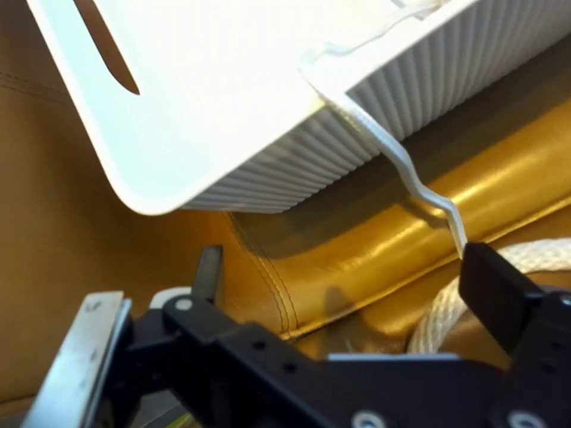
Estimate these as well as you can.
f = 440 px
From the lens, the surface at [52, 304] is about 17.9 cm away.
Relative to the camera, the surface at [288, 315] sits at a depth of 28.8 cm.
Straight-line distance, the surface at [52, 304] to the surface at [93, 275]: 2.7 cm.
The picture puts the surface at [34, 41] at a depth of 28.2 cm.
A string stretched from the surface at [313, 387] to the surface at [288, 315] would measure 21.2 cm.
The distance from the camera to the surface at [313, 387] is 7.9 cm.
